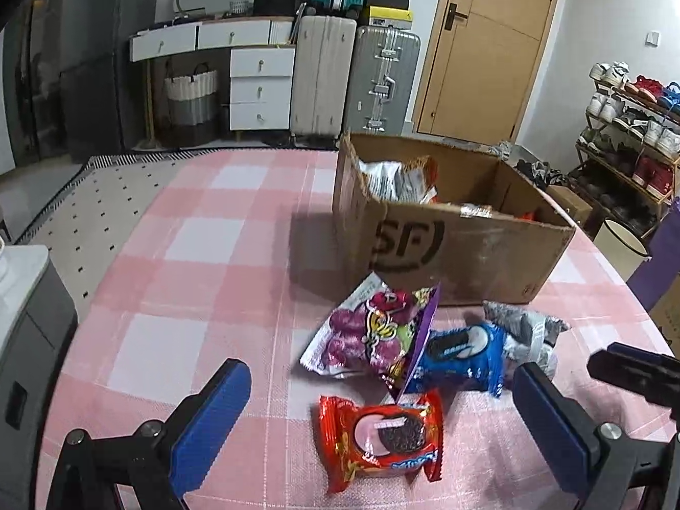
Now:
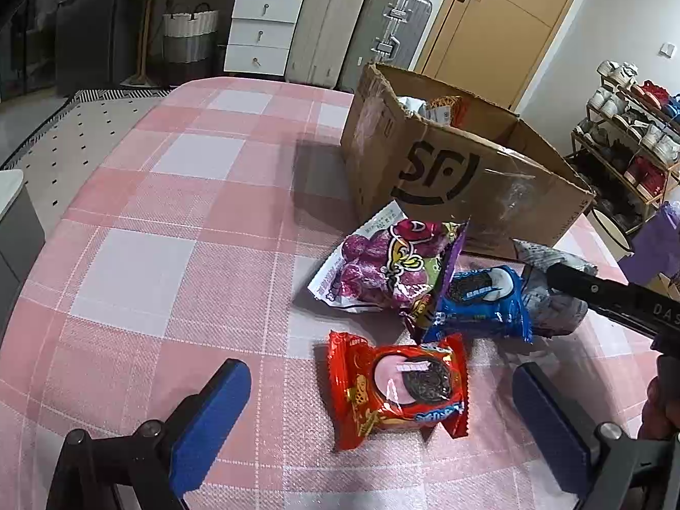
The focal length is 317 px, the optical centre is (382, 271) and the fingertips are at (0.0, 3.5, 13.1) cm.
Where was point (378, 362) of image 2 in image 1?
[358, 421]
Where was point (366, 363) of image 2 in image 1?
[349, 422]
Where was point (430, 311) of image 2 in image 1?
[406, 372]
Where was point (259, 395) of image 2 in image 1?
[266, 449]
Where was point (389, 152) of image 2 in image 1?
[359, 232]
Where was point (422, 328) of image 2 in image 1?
[400, 388]
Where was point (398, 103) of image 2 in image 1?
[363, 184]
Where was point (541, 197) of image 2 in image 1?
[517, 244]
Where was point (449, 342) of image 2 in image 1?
[428, 397]
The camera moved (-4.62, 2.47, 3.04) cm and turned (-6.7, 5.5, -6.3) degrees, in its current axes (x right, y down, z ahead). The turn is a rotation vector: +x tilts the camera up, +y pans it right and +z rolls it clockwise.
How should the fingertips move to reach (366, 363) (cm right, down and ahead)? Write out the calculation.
Same point in image 1: (349, 422)
Lens distortion: too large to triangulate
Depth ≈ 19.0 cm
Right of the camera ≈ -1.0 cm
Down from the camera ≈ 5.7 cm
Offset = (right, down, depth) − fingertips = (-1.0, 5.7, 19.0) − (0.0, 3.5, 13.1) = (-1.0, 2.2, 5.9) cm
Is that point where the fingertips would close? no
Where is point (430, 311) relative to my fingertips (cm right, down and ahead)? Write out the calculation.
Same point in image 1: (406, 372)
Lens distortion: small
Corrected for the turn = (406, 372) rotated by (6.7, -5.5, 6.3) degrees = (366, 333)
Parallax in x = 366 − 430 = -64 px
Pixels from centre = 366 − 382 = -16 px
Depth = (focal length × move right − pixels from centre × move ahead) ÷ parallax = (317 × (-4.62) − (-16) × 3.04) ÷ (-64) = (-1464.54 − (-48.64)) ÷ (-64) = -1415.9 ÷ (-64) = 22.1 cm
Right of the camera = (x − centre x) × depth ÷ focal length = (430 − 382) × 22.1 ÷ 317 = 3.3 cm
Down from the camera = (y − centre y) × depth ÷ focal length = (311 − 271) × 22.1 ÷ 317 = 2.8 cm
Offset = (right, down, depth) − fingertips = (3.3, 2.8, 22.1) − (0.0, 3.5, 13.1) = (3.3, -0.7, 9.0) cm
Is that point where the fingertips would close? no
